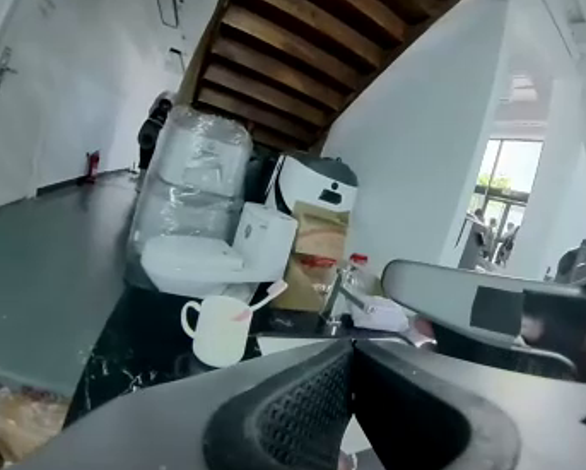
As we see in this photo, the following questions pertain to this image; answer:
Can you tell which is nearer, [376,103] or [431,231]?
[431,231]

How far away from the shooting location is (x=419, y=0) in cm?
115.6

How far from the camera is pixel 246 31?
1563 millimetres

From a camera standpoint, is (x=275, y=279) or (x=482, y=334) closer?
(x=482, y=334)

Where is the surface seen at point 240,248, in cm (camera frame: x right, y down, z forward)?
(-29.2, 7.6, 144.9)

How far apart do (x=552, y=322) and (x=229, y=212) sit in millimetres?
1615

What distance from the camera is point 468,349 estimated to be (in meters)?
0.12

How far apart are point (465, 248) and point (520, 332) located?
5.979 feet

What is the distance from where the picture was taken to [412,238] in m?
1.34

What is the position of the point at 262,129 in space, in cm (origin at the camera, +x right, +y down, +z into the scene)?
(-34.5, -109.2, 259.6)

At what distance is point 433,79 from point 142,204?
1.95 metres

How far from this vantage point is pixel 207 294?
1265 millimetres

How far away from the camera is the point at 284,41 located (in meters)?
1.65

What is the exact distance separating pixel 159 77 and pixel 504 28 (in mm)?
5378

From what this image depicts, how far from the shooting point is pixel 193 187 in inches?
57.18

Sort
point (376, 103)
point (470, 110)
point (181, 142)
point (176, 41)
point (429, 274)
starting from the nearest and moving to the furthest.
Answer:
point (429, 274)
point (470, 110)
point (181, 142)
point (376, 103)
point (176, 41)

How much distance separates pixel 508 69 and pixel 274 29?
5.295ft

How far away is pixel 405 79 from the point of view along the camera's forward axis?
158.3cm

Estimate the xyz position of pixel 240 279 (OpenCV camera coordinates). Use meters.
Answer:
(-0.258, 0.214, 1.269)

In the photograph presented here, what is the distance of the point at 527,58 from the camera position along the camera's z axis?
1157mm

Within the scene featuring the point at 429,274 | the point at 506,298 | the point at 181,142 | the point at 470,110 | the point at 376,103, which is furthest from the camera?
the point at 376,103

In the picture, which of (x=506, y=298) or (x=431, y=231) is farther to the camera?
(x=431, y=231)

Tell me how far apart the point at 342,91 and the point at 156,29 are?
3316mm
